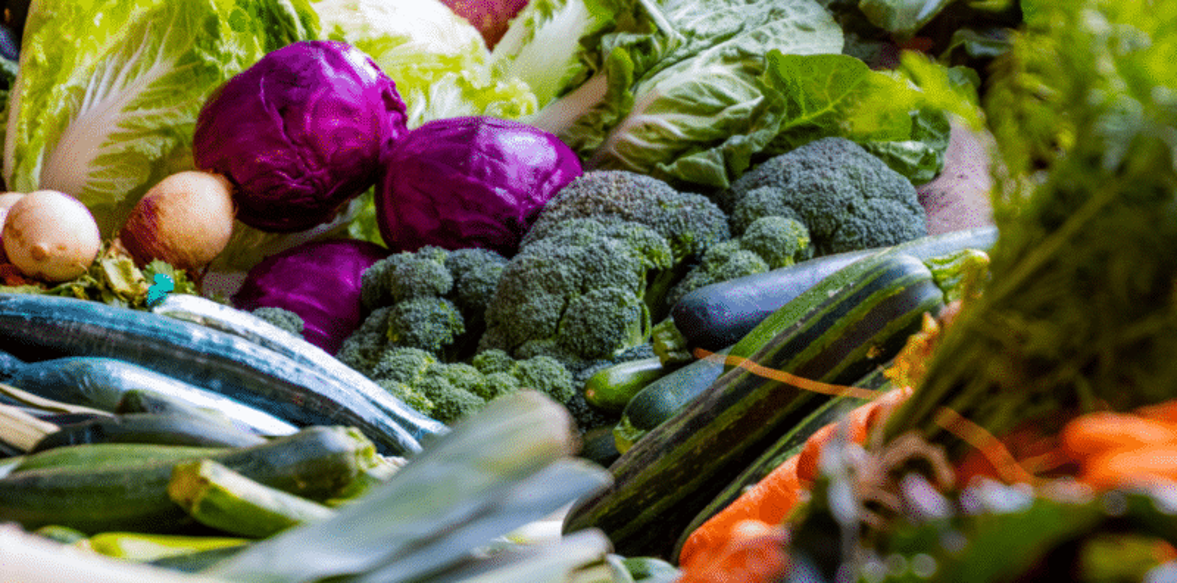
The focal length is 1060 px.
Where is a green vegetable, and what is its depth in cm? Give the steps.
Location: (830, 198)
Endpoints: (731, 184), (926, 211)
Size in pixels = √((926 − 731)² + (211 − 184)²) = 197 px
Actual size ≈ 14.5 cm
Distance = focal length × actual size / size in pixels = 1060 × 14.5 / 197 = 78.0 cm
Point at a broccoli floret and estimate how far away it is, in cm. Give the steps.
Location: (639, 208)
Endpoints: (549, 200), (727, 224)
Size in pixels = √((727 − 549)² + (224 − 200)²) = 180 px
Actual size ≈ 13.2 cm
Distance = focal length × actual size / size in pixels = 1060 × 13.2 / 180 = 77.7 cm
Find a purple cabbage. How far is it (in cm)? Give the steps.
Location: (299, 133)
Endpoints: (228, 177), (389, 78)
Size in pixels = √((389 − 228)² + (177 − 78)²) = 189 px
Actual size ≈ 14.6 cm
Distance = focal length × actual size / size in pixels = 1060 × 14.6 / 189 = 81.9 cm
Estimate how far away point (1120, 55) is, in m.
0.310
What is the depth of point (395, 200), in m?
0.843
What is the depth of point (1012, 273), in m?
0.325
